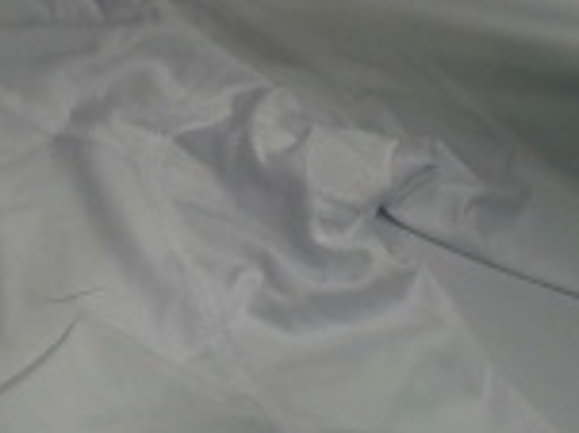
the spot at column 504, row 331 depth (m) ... 0.235
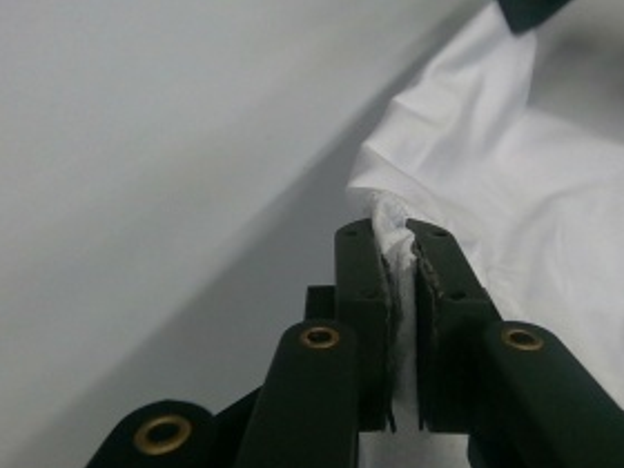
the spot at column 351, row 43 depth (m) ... 0.247
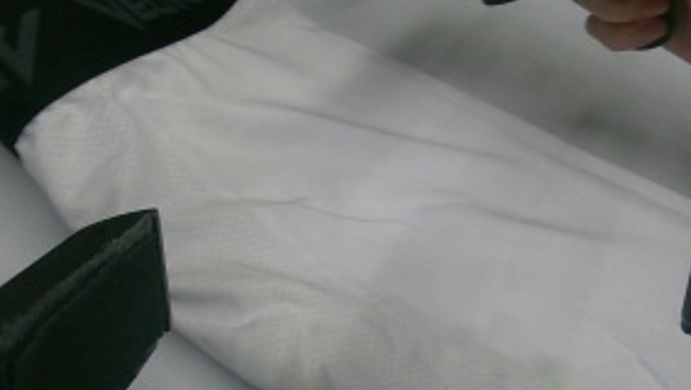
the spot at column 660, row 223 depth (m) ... 0.257
